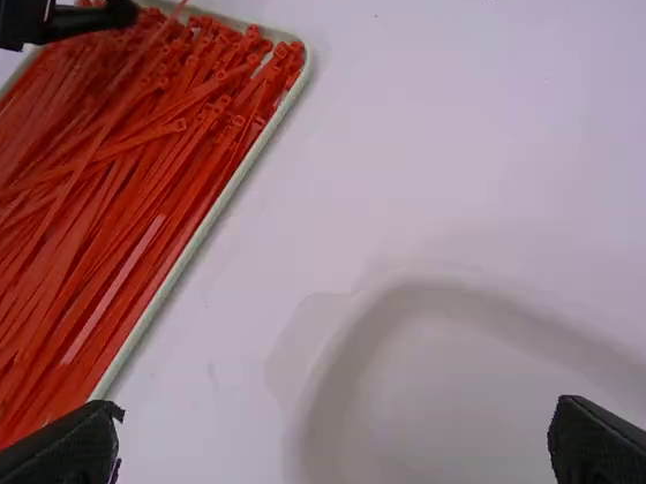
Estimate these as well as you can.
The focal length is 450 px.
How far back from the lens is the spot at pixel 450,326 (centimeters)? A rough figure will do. 25
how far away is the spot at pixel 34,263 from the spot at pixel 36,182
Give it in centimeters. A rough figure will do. 7
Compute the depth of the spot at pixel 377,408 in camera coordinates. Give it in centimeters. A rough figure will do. 24
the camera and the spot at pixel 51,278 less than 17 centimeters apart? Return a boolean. false
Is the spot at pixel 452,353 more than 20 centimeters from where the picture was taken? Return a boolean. true
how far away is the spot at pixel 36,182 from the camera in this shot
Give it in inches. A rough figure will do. 14
